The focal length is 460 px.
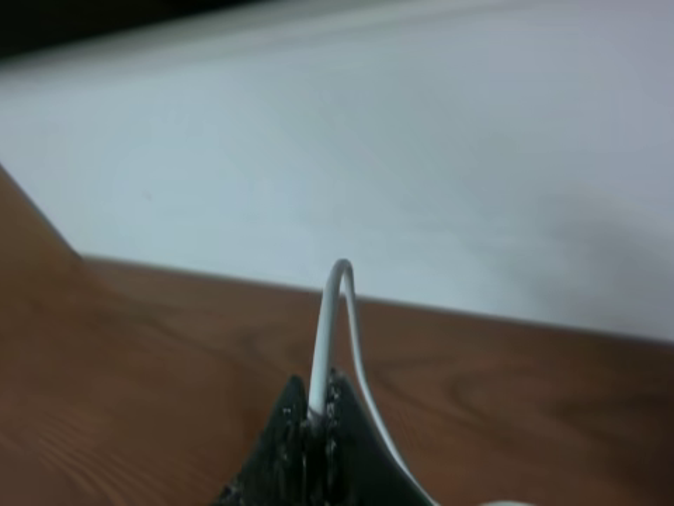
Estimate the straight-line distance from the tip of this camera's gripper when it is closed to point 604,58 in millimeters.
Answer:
356

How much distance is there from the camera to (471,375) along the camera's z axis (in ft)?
1.72

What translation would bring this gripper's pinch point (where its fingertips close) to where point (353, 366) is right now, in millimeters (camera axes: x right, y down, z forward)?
(26, 105, 474)

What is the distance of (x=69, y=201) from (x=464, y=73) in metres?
0.73

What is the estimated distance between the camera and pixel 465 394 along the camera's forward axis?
51.1 centimetres

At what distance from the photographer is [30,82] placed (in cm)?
61.5

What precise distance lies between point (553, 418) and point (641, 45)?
1.114 feet

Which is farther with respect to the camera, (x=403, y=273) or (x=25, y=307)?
(x=25, y=307)

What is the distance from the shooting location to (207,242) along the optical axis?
27.82 inches

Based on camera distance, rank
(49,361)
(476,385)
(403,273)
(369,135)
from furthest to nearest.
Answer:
(49,361), (403,273), (476,385), (369,135)

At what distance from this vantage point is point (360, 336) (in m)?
0.60

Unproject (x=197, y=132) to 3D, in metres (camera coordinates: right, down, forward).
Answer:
(-0.172, -0.148, 0.549)

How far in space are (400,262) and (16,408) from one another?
61.7cm

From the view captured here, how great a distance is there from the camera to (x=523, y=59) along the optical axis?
14.02 inches

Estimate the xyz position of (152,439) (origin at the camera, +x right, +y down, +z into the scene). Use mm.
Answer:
(-235, 237, 563)

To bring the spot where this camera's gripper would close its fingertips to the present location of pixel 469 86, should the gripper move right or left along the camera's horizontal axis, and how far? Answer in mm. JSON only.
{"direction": "right", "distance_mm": 117}

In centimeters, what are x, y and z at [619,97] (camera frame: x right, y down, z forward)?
(20.8, -11.5, 34.8)

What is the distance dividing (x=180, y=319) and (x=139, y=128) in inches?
11.79

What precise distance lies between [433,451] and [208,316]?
1.276 ft

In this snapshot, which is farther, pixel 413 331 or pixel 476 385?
pixel 413 331

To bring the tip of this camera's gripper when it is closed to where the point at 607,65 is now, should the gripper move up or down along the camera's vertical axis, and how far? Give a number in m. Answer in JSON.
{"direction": "up", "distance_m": 0.169}

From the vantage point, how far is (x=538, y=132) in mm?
389

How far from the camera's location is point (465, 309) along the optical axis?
579 mm

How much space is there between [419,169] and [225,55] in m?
0.23

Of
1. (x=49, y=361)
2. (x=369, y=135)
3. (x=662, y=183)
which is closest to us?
(x=662, y=183)

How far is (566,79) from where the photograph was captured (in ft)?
1.16
